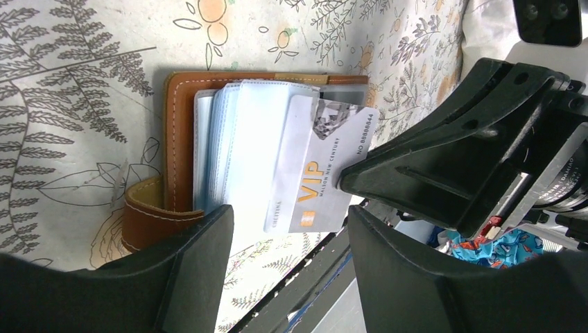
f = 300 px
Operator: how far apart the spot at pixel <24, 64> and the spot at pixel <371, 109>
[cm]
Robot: 14.4
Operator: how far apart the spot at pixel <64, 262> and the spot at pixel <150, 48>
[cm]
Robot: 8.1
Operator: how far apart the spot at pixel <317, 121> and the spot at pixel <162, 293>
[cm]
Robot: 11.8
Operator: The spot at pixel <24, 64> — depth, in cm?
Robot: 7.9
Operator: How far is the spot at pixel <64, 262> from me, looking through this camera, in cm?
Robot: 10.5
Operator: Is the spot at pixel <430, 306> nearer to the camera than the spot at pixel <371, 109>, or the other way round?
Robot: spot at pixel <430, 306>
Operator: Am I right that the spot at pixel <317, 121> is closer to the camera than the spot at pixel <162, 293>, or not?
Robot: No
